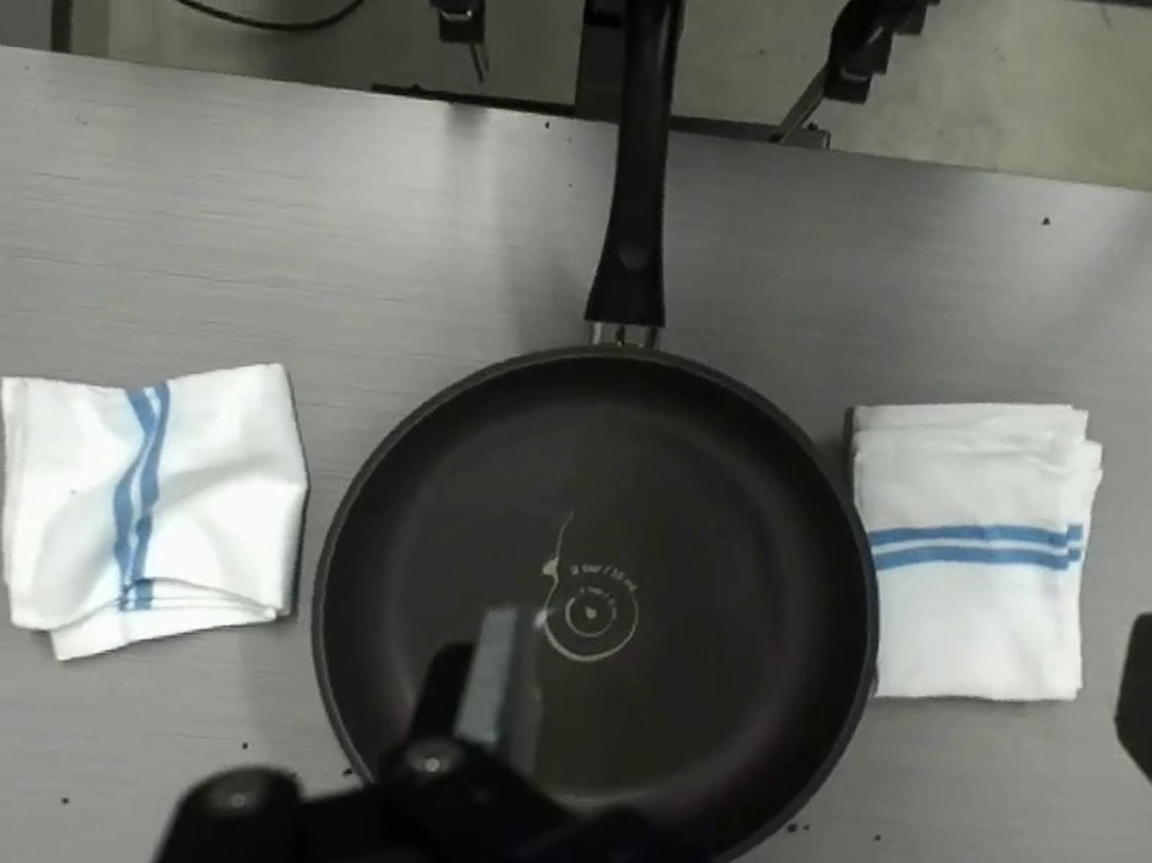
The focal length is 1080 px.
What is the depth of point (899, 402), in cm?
63.0
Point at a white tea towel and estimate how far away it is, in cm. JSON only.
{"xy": [156, 478], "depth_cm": 61.9}
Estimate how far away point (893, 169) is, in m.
0.609
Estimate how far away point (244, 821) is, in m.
0.100
